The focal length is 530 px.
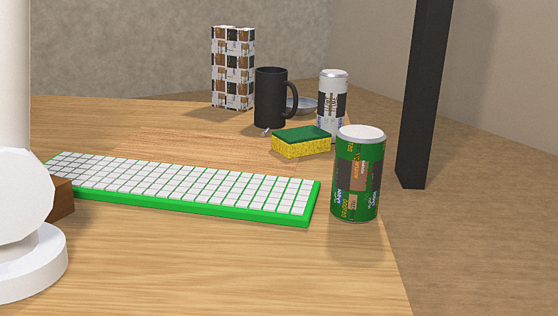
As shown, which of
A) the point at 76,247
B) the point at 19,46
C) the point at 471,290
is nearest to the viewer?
the point at 19,46

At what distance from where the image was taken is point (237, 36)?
1118 millimetres

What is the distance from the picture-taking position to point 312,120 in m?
1.14

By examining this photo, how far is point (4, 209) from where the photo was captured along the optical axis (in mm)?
505

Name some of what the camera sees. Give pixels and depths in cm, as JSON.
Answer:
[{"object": "sponge", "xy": [301, 141], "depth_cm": 91.8}, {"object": "keyboard", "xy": [189, 188], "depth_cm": 76.4}, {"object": "can", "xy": [331, 101], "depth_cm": 96.7}, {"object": "mug", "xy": [272, 97], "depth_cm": 104.6}]

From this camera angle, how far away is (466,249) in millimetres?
2339

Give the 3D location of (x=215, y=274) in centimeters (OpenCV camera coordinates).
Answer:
(-7.1, 13.1, 59.2)

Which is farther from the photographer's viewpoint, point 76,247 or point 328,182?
point 328,182

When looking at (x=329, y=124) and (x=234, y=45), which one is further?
(x=234, y=45)

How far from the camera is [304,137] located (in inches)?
36.53

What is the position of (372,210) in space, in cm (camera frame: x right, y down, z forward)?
(12.5, 7.1, 71.0)

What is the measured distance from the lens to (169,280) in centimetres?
57.8

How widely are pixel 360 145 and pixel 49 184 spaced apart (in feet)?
1.19

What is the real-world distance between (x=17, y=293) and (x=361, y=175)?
415 millimetres

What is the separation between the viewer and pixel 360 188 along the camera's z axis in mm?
690

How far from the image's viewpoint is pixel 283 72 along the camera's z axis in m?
1.08

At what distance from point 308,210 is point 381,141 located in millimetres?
136

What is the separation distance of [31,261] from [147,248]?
0.443 ft
